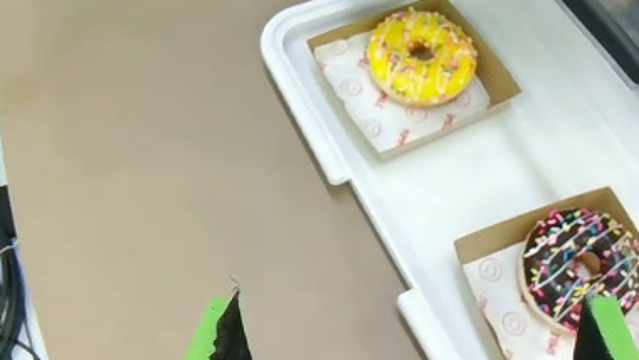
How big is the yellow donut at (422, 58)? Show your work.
Real size ≈ 9.4 cm
Edges: (372, 34), (468, 82)
Size in the image = √((468 − 372)² + (82 − 34)²) = 107 px
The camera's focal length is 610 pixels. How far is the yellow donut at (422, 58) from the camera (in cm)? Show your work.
Depth = focal length × real size ÷ size in the image = 610 × 9.4 ÷ 107 = 53.6 cm
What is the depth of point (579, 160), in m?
0.51
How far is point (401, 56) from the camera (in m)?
0.51
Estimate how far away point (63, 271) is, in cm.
41.5
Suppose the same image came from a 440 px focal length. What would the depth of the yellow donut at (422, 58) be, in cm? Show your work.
Depth = focal length × real size ÷ size in the image = 440 × 9.4 ÷ 107 = 38.7 cm
